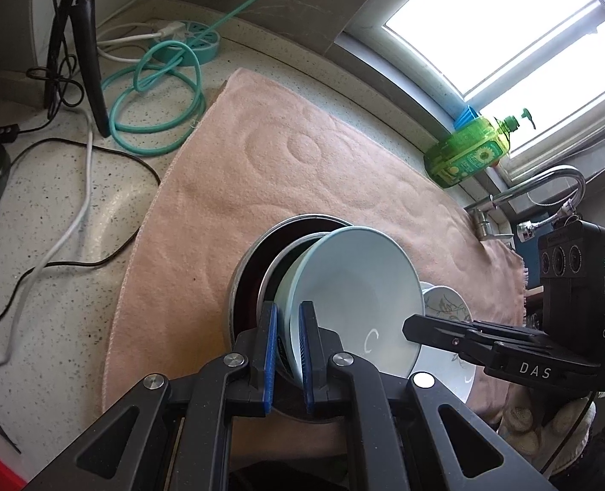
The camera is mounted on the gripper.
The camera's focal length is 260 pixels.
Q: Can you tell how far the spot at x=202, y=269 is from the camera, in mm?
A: Looks like 201 millimeters.
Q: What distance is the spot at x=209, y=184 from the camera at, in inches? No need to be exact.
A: 9 inches from the camera.
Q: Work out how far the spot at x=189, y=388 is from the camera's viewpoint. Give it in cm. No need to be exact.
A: Around 7 centimeters.
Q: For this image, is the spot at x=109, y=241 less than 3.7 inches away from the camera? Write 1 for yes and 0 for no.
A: 0
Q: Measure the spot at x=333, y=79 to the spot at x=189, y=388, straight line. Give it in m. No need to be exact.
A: Somewhere around 0.52 meters.
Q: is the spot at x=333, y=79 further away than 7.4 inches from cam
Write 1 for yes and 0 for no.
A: 1
